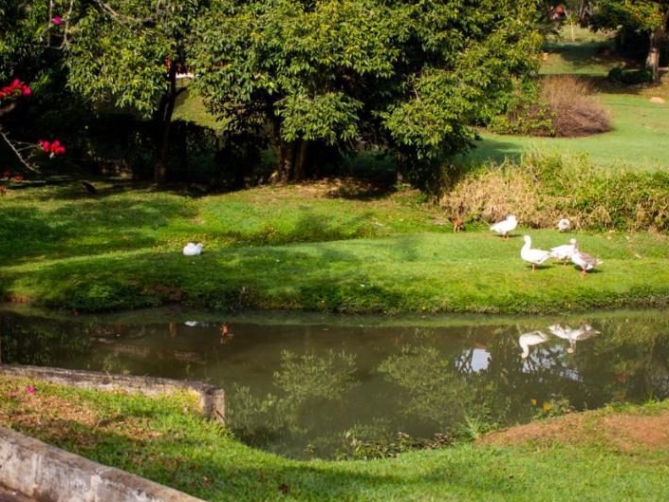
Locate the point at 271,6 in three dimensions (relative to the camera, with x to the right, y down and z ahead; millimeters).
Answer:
(-1327, -5183, 22246)

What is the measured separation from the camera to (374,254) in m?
18.9

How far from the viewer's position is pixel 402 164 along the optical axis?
25695 millimetres

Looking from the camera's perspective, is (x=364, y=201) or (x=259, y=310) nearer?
(x=259, y=310)

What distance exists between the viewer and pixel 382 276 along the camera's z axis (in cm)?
1737

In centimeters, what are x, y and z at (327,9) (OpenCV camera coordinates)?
(-14, -496, 2167)

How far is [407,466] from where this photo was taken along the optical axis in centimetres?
857

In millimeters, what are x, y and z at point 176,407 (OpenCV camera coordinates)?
(-1409, 1399, 9441)

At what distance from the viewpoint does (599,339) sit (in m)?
15.5

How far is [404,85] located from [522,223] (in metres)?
3.86

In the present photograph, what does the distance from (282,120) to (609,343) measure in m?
12.0

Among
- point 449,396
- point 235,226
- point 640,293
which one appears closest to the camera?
point 449,396

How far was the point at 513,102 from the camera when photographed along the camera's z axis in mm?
24726

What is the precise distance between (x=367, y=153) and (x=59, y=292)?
51.0 ft

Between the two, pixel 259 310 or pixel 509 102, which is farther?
pixel 509 102

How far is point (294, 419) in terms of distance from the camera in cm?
1109

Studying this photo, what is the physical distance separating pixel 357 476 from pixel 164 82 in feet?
52.7

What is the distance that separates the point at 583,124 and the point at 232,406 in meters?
26.9

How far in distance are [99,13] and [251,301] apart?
352 inches

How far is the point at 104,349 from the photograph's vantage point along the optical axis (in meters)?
13.4

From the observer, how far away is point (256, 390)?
12053 millimetres

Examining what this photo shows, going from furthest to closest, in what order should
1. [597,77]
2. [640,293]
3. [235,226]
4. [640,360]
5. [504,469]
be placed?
[597,77] > [235,226] > [640,293] > [640,360] > [504,469]

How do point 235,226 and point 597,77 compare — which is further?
point 597,77
